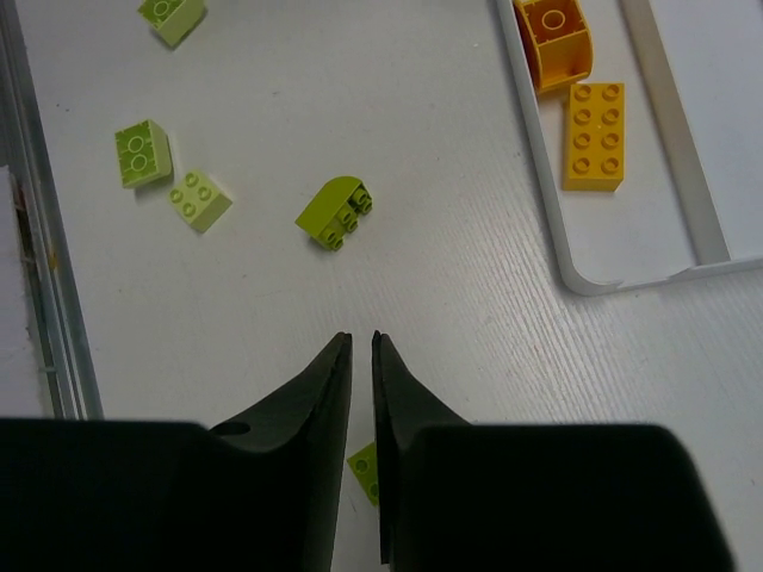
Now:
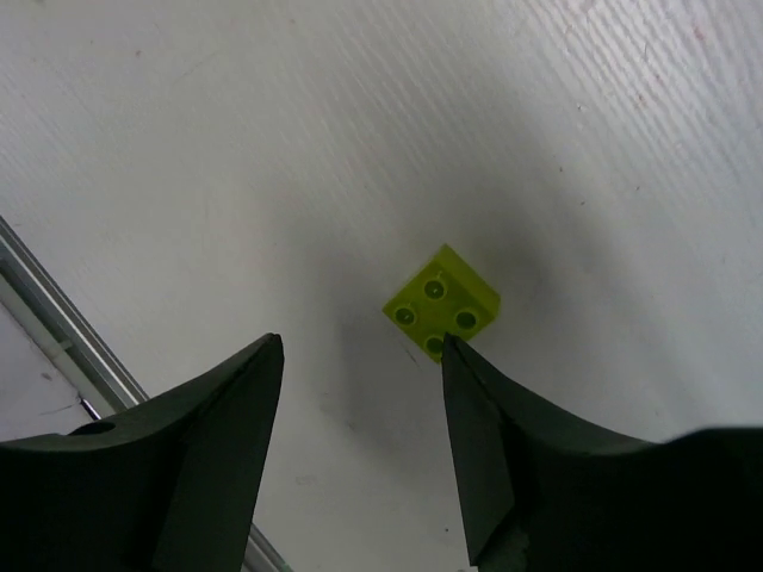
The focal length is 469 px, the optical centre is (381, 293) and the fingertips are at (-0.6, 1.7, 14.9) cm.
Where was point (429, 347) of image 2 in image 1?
[371, 491]
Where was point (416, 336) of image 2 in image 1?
[364, 482]
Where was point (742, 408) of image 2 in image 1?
out of view
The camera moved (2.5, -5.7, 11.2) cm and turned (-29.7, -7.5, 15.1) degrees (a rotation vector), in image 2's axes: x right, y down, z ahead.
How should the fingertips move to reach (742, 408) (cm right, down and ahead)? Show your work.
In image 1: out of view, so can't triangulate
Depth by eye ≈ 17.1 cm
Right of the camera ≈ 13.4 cm
Down from the camera ≈ 4.3 cm
Offset = (right, down, depth) − fingertips = (13.4, 4.3, 17.1) − (-0.6, 1.7, 14.9) = (14.0, 2.6, 2.2) cm
Would closing now pinch that exact spot? no
